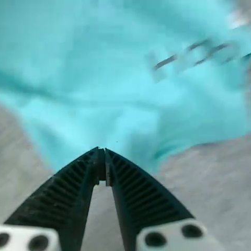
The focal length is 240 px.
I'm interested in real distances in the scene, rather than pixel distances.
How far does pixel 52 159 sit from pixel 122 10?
0.415 ft

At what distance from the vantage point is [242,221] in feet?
0.778

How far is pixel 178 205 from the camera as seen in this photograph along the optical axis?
3.58 inches

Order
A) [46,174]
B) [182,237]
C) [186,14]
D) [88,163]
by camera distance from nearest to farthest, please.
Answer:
[182,237], [88,163], [186,14], [46,174]

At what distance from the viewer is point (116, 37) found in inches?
6.24

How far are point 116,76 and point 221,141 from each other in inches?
3.99

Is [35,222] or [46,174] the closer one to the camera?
[35,222]

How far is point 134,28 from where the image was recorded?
0.156 metres

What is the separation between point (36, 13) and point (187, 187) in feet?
0.600

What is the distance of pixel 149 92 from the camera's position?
0.576 feet

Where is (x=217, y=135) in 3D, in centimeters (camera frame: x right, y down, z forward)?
(7.3, 0.8, 19.1)

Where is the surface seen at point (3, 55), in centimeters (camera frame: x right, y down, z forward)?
(-8.3, -4.8, 16.0)

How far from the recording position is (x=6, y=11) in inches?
5.84

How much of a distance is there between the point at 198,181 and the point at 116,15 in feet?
0.502

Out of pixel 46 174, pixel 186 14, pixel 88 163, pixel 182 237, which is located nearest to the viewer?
pixel 182 237

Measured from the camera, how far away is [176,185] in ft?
0.707

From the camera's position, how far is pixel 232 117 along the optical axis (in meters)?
0.186

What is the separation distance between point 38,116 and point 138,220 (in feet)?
0.413

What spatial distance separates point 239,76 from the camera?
17.3 centimetres

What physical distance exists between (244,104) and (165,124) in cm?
6.1

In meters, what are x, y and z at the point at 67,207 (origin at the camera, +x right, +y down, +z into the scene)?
(-0.022, 0.031, 0.089)

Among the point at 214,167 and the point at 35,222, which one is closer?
the point at 35,222
